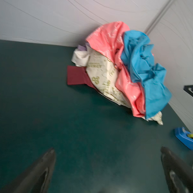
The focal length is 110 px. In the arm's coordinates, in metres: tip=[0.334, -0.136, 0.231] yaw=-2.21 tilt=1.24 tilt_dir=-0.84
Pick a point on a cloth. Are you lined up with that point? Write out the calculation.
Cloth: pixel (105, 40)
Going straight down, the gripper lands at: (57, 181)
Error right in the image ≈ 0.034 m
Error up in the image ≈ 0.393 m
Image right, in the arm's axes = (cos(yaw), sin(yaw)) = (cos(-2.21), sin(-2.21)) = (-0.597, -0.803)
Image up, in the arm's axes = (-sin(yaw), cos(yaw)) = (0.803, -0.597)
Move = error right × image right + error up × image up = 0.034 × (-0.597, -0.803) + 0.393 × (0.803, -0.597) = (0.295, -0.262) m
Goal = tip + move = (0.334, -0.136) + (0.295, -0.262) = (0.629, -0.398) m
Distance to move = √(0.295² + (-0.262)²) = 0.395 m
Lined up (within 0.02 m)? 0.395 ≥ 0.02, so no
